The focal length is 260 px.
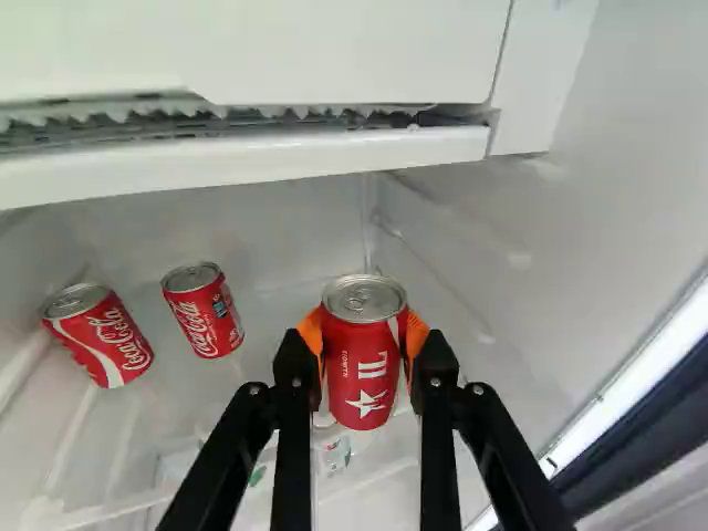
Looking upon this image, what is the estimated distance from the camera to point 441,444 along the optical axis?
100 mm

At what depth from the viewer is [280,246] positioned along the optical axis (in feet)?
1.41

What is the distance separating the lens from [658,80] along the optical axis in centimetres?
10.5

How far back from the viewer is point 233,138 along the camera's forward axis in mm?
101

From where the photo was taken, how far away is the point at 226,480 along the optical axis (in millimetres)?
91

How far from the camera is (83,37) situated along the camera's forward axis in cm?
6.9

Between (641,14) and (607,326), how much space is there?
0.488 feet

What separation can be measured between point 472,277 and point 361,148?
0.561ft

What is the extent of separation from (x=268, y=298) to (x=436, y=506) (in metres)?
0.41

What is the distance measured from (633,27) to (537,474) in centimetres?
18.6

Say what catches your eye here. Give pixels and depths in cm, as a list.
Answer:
- red can (364, 382): 17.5 cm

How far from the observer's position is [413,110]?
0.426 ft

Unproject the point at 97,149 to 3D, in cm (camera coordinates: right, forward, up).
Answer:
(-9.1, 8.7, 4.3)

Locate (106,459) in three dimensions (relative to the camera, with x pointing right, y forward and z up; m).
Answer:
(-0.256, 0.253, -0.182)

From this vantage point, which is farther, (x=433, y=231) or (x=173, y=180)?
(x=433, y=231)

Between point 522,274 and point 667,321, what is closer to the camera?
point 667,321

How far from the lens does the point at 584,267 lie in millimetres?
153

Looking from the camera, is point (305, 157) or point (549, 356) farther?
point (549, 356)
